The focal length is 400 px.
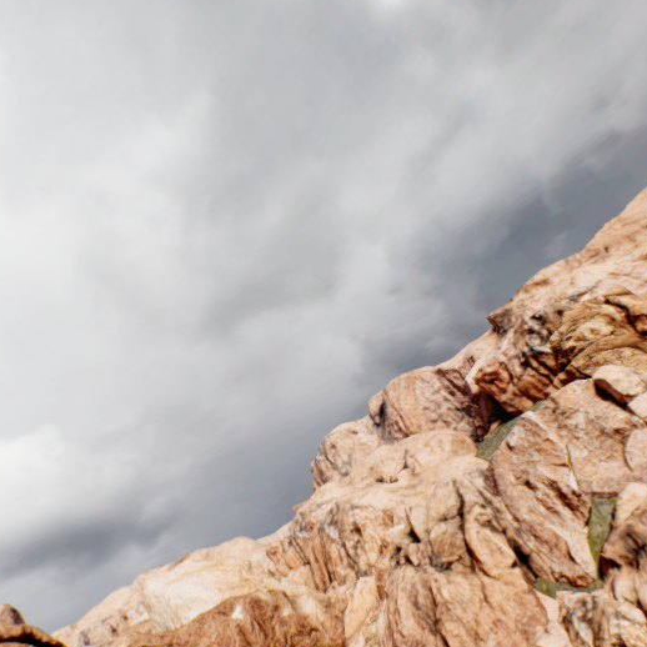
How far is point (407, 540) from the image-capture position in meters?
27.9

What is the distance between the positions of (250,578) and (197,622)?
481 inches

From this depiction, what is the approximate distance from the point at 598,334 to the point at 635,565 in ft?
45.7

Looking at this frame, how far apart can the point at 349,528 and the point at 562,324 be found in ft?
176

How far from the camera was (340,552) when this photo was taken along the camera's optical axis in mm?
66109

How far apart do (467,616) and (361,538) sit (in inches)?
1927

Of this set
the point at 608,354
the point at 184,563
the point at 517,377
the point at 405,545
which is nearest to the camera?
the point at 608,354

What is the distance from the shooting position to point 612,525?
18911mm

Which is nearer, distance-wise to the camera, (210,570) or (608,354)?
(608,354)

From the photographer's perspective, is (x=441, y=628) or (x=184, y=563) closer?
(x=441, y=628)

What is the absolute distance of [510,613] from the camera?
19.3 m

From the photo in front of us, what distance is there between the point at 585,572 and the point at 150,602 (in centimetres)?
5795

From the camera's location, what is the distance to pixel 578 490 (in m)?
20.5

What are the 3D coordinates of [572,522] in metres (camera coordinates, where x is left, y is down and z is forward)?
(-13.23, 10.68, 20.61)

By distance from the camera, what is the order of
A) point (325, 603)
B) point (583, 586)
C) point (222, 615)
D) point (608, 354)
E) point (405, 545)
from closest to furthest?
point (583, 586)
point (608, 354)
point (405, 545)
point (222, 615)
point (325, 603)

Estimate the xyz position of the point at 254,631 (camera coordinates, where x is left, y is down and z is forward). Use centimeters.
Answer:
(737, 3287, 4061)

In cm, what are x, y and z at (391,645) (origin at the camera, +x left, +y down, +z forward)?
(-411, 1955, 2306)

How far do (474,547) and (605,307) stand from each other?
17.6 meters

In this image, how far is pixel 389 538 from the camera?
5156cm

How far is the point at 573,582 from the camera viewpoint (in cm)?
1923

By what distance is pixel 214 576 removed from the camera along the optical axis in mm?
53175

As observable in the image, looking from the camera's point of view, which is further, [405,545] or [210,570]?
[210,570]

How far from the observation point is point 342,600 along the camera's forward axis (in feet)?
176
